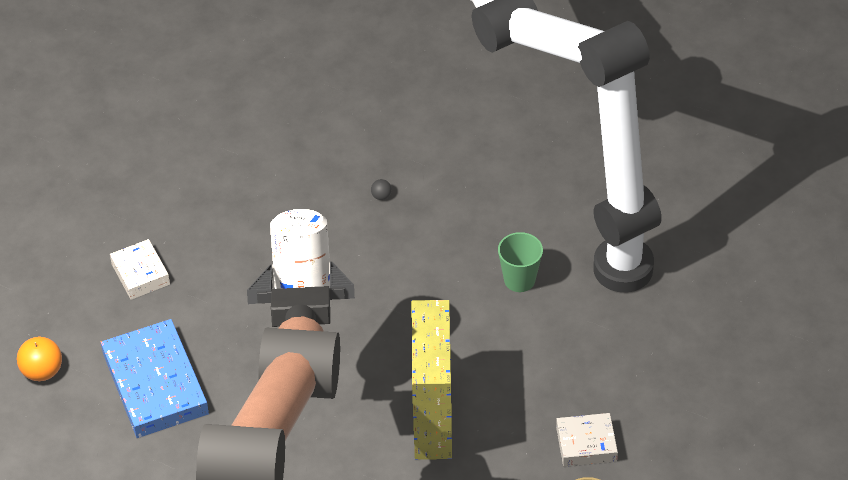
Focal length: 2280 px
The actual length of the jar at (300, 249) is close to 0.12 meters.
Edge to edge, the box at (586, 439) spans 0.09 meters.
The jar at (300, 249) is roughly 0.08 meters across.
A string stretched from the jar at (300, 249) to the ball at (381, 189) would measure 0.54 meters.
